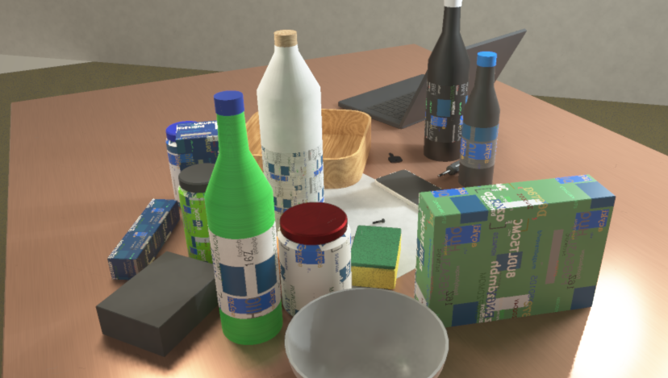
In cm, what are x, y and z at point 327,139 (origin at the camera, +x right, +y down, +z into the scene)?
(-1.2, -10.1, 128.5)

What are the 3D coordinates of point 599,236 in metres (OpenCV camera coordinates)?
(0.316, 0.057, 0.745)

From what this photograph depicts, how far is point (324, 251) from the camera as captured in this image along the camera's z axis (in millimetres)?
728

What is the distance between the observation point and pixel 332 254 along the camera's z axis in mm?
735

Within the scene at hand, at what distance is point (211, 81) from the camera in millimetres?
1657

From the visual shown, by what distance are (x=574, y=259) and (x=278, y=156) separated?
407mm

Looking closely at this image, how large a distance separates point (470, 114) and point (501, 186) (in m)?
0.31

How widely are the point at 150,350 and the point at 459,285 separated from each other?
1.228 feet

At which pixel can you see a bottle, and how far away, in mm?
(446, 88), 1121 mm

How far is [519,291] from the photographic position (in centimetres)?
76.2

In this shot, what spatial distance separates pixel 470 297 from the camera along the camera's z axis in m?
0.75

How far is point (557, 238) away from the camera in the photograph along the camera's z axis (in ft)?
2.41

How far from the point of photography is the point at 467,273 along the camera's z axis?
2.409ft

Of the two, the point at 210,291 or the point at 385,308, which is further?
the point at 210,291

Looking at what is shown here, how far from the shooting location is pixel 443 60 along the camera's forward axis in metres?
1.10

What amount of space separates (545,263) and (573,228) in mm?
54

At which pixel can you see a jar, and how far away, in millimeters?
(313,253), 727 millimeters

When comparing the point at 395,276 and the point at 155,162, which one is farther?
the point at 155,162

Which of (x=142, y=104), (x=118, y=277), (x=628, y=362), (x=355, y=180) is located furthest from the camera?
(x=142, y=104)
